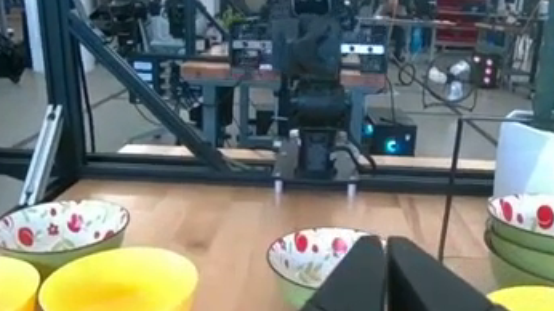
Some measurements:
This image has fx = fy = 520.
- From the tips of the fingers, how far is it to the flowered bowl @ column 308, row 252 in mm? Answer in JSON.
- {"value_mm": 401}
